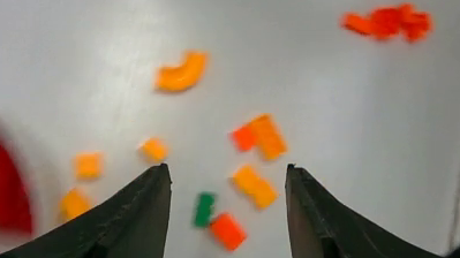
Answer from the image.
<question>Is it true that advancing the gripper 3 centimeters would make its fingertips undershoot the small orange lego brick seen at (225, 228)? Return a boolean.</question>
<answer>True</answer>
<question>Estimate from the photo: is the green brick seen at (204, 203) within 33 centimeters of the gripper's fingertips in a straight line? Return a boolean.</question>
<answer>True</answer>
